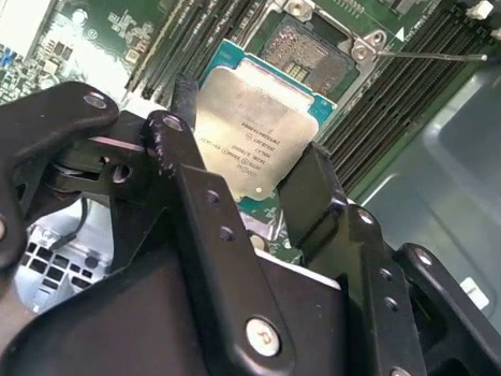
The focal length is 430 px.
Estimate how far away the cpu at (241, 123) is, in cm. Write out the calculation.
True size ≈ 4.1 cm
Endpoints: (196, 96), (297, 158)
Size in the image = √((297 − 196)² + (158 − 96)²) = 119 px
Depth = focal length × true size ÷ size in the image = 430 × 4.1 ÷ 119 = 14.8 cm
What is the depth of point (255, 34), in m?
0.243
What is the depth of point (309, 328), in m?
0.077
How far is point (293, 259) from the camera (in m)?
0.320
